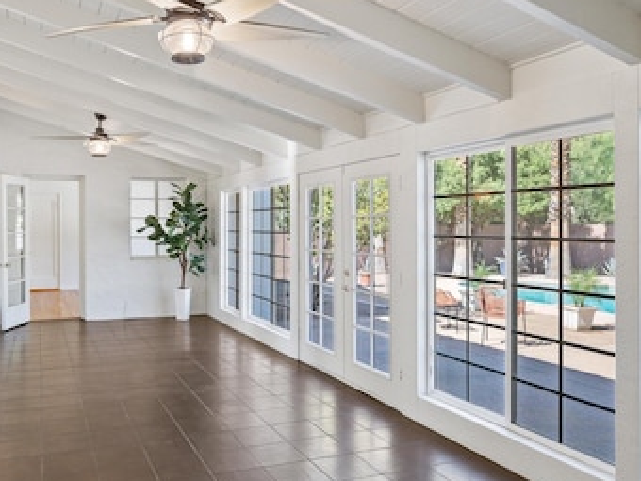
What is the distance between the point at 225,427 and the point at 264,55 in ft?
8.75

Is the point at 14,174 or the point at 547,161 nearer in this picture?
the point at 547,161

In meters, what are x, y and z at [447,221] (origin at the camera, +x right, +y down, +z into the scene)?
(0.89, -0.14, 4.46)

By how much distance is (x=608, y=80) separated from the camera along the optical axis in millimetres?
3193

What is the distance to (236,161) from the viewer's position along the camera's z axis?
26.3 ft

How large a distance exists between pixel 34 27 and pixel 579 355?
4737mm

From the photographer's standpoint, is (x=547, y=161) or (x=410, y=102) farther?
(x=410, y=102)

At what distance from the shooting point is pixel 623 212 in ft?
10.2

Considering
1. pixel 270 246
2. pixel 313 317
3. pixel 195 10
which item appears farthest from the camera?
pixel 270 246

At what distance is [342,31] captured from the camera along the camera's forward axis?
10.9 ft

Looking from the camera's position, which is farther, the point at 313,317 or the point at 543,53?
the point at 313,317

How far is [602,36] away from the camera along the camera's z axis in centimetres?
291

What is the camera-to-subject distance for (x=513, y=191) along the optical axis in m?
3.91

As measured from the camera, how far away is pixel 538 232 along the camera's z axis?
3752 millimetres

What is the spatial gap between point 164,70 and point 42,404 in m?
3.11

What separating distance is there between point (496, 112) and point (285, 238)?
3587mm

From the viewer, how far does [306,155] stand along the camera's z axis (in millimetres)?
6316

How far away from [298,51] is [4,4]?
212 cm

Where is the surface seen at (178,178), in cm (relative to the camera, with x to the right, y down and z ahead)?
(-236, -102, 948)

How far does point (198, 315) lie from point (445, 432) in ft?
19.9

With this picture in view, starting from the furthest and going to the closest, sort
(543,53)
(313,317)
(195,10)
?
(313,317)
(543,53)
(195,10)

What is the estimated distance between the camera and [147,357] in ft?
21.4

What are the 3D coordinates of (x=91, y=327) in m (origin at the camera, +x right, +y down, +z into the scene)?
(-3.39, 1.28, 8.35)
